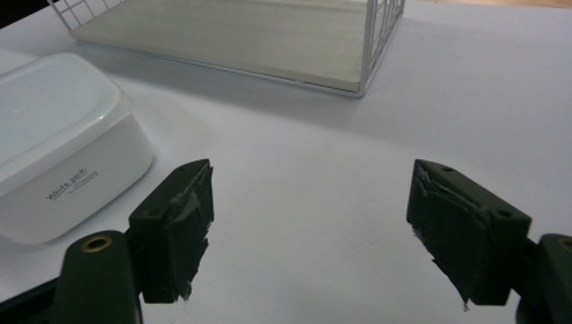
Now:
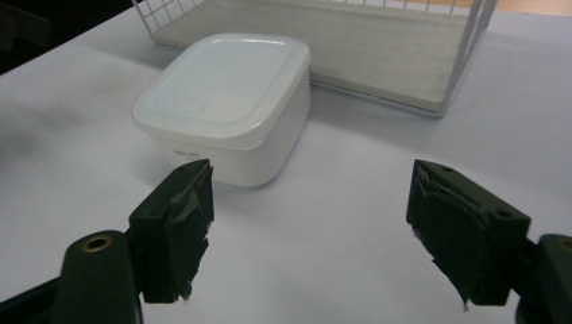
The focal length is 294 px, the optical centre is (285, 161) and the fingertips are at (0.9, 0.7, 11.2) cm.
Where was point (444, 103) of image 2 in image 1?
[362, 82]
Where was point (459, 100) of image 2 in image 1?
[379, 80]
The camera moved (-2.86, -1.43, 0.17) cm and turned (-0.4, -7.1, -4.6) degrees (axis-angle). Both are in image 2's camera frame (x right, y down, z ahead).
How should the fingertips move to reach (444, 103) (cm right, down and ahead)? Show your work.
In image 1: (362, 82)
Lens distortion: small
Without the rotation = (362, 82) rotated by (0.4, 7.1, 4.6) degrees = (409, 85)
Parallax in x = 409 − 444 = -35 px
Pixels from centre = 409 − 285 = 124 px
Depth = (focal length × move right − pixels from centre × move ahead) / parallax = (294 × (-2.86) − 124 × 0.17) / (-35) = (-840.84 − 21.08) / (-35) = -861.92 / (-35) = 24.6 cm
Right of the camera = (x − centre x) × depth / focal length = (444 − 285) × 24.6 / 294 = 13.3 cm
Down from the camera = (y − centre y) × depth / focal length = (103 − 161) × 24.6 / 294 = -4.9 cm
From the fingertips = (right, down, depth) − fingertips = (13.3, -4.9, 24.6) − (0.9, 0.7, 11.2) = (12.4, -5.6, 13.4) cm
Would the fingertips close on that exact spot? no
